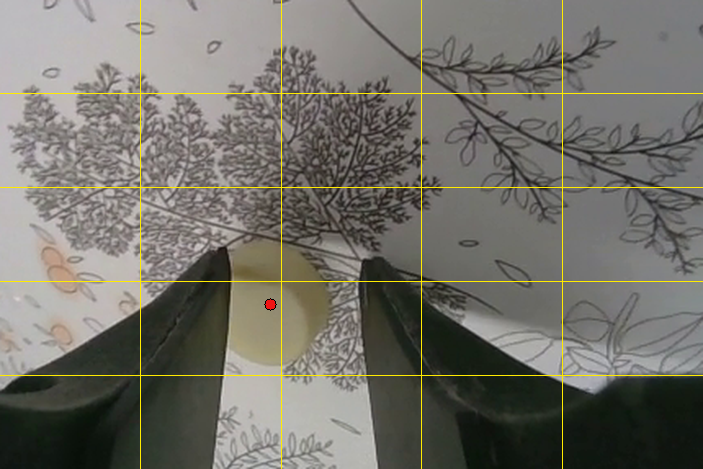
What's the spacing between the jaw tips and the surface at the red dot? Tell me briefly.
My estimate: 1.2 cm.
